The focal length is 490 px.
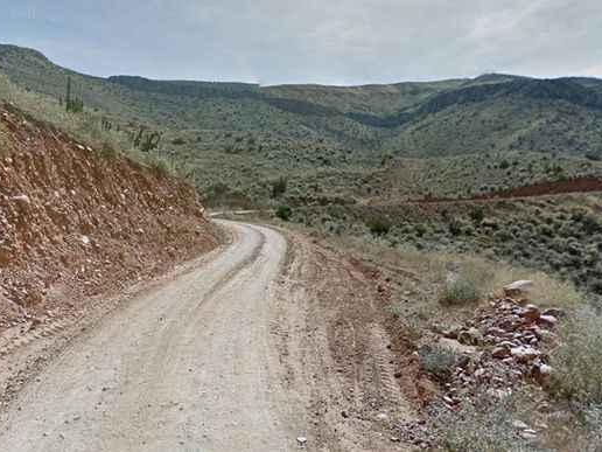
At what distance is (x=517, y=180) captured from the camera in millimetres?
44918

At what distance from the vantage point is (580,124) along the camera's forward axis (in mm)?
80035

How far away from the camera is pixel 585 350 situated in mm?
5456

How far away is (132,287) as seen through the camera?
975 cm

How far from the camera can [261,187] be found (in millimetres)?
47750

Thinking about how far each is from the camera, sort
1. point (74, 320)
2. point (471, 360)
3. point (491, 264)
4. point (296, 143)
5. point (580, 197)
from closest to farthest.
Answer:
point (471, 360), point (74, 320), point (491, 264), point (580, 197), point (296, 143)

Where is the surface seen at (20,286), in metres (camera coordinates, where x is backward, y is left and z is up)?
(-7.45, 4.47, -0.96)

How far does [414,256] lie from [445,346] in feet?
32.3

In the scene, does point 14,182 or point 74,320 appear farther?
point 14,182

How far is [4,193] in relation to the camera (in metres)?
8.32

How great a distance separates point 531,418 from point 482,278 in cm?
613

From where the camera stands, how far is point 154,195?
50.4ft

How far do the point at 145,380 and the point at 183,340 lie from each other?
1.38 metres

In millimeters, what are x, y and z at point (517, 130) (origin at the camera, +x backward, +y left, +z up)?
(-77672, -33358, 14879)

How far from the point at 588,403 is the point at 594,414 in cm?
64

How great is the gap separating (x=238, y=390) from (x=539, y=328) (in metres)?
4.13

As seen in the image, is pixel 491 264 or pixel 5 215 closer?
pixel 5 215

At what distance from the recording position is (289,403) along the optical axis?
5.08m

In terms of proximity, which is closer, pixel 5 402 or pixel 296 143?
pixel 5 402

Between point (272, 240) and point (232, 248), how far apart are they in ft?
11.8

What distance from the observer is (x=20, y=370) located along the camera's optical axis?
5.38 meters

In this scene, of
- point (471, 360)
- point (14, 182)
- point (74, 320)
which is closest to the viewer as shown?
point (471, 360)

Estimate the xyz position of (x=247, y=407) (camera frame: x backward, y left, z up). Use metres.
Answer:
(-4.92, 0.55, -1.84)
